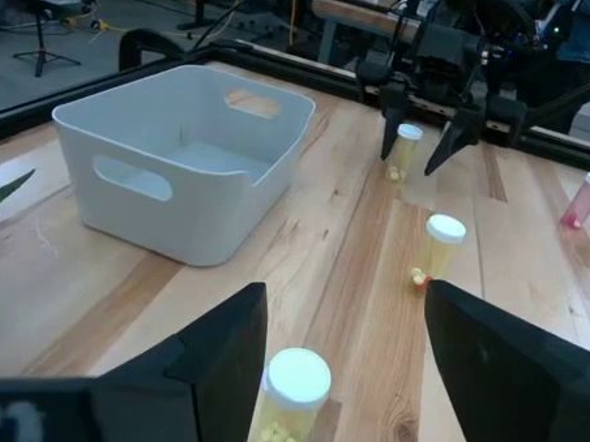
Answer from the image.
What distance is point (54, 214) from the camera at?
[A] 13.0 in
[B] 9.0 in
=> A
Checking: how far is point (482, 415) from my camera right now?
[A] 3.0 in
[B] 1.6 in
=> A
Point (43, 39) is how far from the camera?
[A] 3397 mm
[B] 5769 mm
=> A
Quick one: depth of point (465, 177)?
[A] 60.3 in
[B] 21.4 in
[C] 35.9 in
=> B
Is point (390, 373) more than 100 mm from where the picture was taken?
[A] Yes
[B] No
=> A
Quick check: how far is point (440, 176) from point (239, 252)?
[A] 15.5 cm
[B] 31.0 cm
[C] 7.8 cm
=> B
